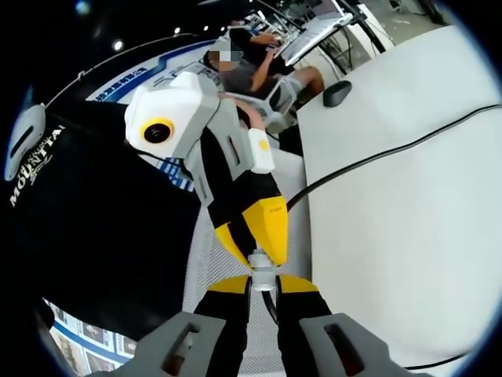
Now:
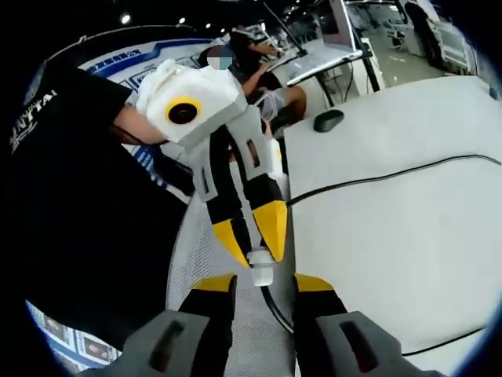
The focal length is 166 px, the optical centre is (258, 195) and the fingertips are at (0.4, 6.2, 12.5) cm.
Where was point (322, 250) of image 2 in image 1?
[341, 241]
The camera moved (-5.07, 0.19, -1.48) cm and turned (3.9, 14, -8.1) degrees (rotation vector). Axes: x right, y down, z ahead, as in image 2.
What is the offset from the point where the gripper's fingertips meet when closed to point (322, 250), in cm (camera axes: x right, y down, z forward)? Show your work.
In image 1: (341, 241)
Lens distortion: large, but it has little effect on this depth
Without the rotation = (341, 241) rotated by (-3.9, -14, 8.1) degrees = (289, 257)
Parallax in x = 289 - 322 = -33 px
Pixels from centre = 289 - 258 = 31 px
Depth = (focal length · move right - pixels from centre · move ahead) / parallax = (166 · (-5.07) - 31 · (-1.48)) / (-33) = (-841.62 - (-45.88)) / (-33) = -795.74 / (-33) = 24.1 cm
Right of the camera ≈ 10.3 cm
Down from the camera ≈ 8.8 cm
From the fingertips = (right, down, depth) - fingertips = (10.3, 8.8, 24.1) - (0.4, 6.2, 12.5) = (9.9, 2.6, 11.6) cm
Is that point where the fingertips would close? no
